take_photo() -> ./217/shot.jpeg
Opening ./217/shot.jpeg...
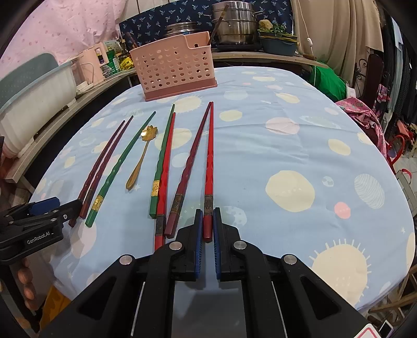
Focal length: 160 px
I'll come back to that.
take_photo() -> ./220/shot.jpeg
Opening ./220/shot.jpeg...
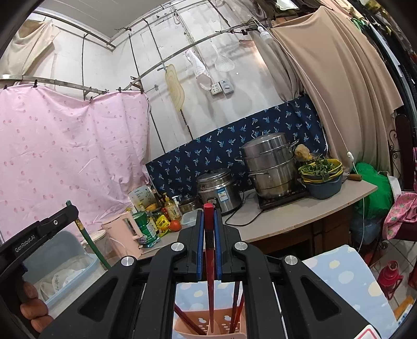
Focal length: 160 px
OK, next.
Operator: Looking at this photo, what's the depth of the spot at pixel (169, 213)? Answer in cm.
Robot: 113.4
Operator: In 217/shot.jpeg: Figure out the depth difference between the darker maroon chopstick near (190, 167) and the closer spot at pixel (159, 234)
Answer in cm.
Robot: 5.1
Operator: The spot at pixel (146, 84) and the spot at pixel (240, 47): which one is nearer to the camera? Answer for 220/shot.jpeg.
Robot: spot at pixel (240, 47)
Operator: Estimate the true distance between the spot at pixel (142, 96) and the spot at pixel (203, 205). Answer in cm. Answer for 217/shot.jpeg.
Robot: 40.7
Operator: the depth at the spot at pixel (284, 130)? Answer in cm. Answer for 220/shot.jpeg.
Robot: 104.7
